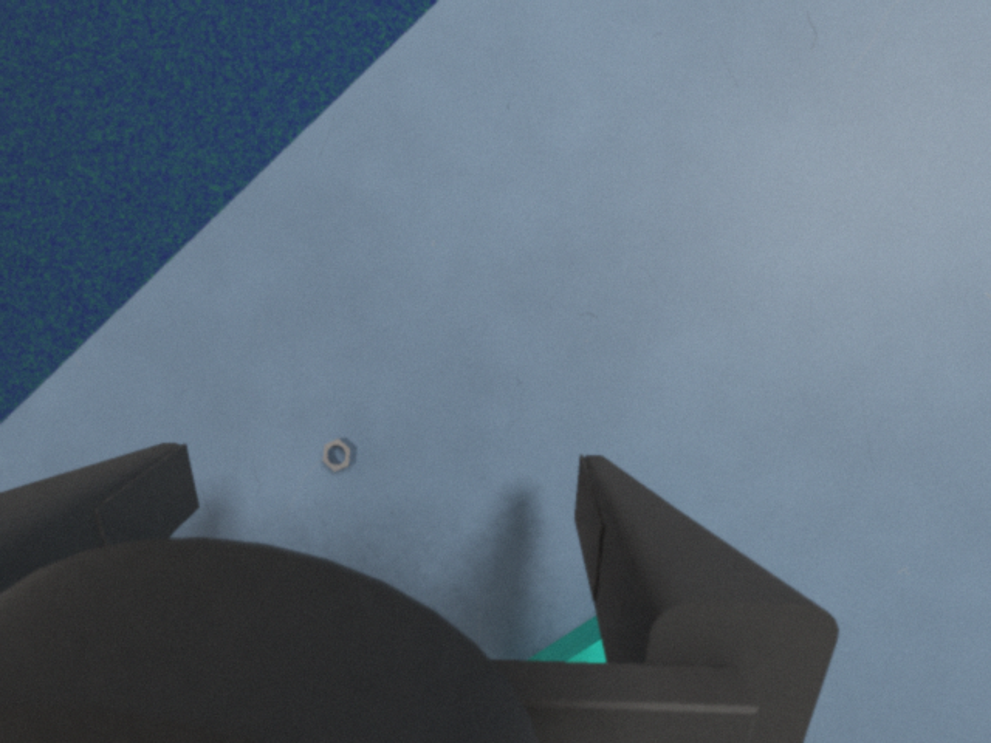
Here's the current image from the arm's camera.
Question: The nut near (332, 454) - right of the hand or not?
Answer: No

Question: What lateral and vertical jog brings the TCP onto the line toward pixel (768, 0), in millimeters?
Answer: Pointing the fingers straight at pixel (768, 0) calls for a shift of 104 mm to the right and 118 mm up.

Question: How far ahead along the tool axis is pixel (713, 389) from the TCP, in millimeters?
Answer: Looking down the gripper's axis, the fingertips are behind pixel (713, 389) by 33 mm.

Question: Need to know: does aligning with pixel (726, 474) require a leftward move of the jaws?
Answer: No

Question: Before approaching pixel (713, 389), how far must I move horizontally and vertically to be lined up, in millimeters?
Answer: The in-plane displacement between the gripper axis and pixel (713, 389) amounts to 89 mm to the right and 12 mm up.

Question: Pixel (768, 0) is how far from the camera, in millimeters?
Answer: Pixel (768, 0) has a depth from the camera of 137 mm.

